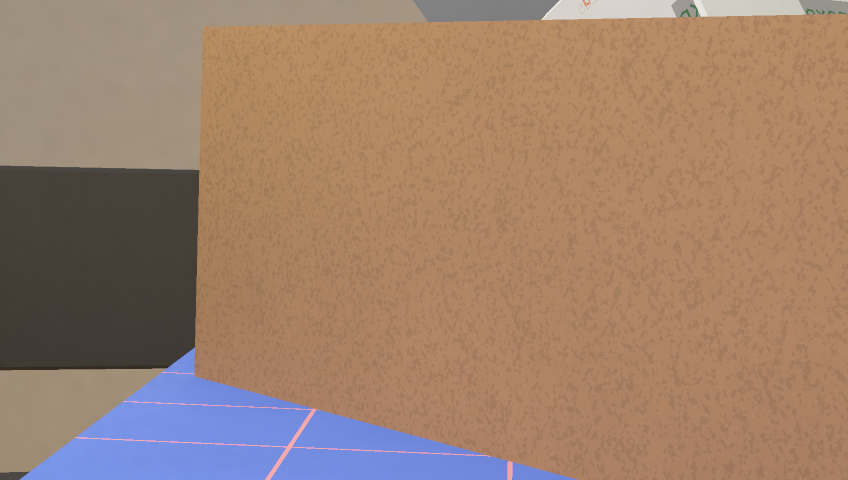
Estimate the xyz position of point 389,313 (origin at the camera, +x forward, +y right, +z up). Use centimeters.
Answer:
(33.3, -0.6, -1.4)

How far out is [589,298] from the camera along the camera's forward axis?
0.291m

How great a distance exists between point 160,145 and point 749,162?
328.0cm

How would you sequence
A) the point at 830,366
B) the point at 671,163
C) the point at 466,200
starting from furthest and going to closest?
the point at 466,200 → the point at 671,163 → the point at 830,366

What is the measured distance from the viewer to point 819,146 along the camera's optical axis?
254mm

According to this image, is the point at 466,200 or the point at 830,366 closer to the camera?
the point at 830,366

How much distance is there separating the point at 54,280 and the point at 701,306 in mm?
2062

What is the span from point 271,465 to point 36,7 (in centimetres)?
344.2

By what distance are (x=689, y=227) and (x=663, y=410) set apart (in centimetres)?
2.9

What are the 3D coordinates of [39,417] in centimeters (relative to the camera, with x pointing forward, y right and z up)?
(367.0, -78.4, -36.2)

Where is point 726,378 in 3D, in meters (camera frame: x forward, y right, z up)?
(0.269, 0.045, -0.021)

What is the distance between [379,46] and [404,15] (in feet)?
9.556

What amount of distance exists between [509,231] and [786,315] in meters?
0.061

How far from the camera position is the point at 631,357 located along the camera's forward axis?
0.932 ft

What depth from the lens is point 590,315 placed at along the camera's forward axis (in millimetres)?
291

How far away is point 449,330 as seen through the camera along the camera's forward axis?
12.58 inches

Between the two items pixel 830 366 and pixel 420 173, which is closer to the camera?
pixel 830 366

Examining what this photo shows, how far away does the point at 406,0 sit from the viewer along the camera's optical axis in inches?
126.77

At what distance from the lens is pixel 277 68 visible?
1.183 ft

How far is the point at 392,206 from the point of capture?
0.332m

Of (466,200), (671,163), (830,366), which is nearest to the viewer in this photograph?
(830,366)

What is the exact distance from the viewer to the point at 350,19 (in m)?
3.276

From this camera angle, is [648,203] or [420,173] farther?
[420,173]
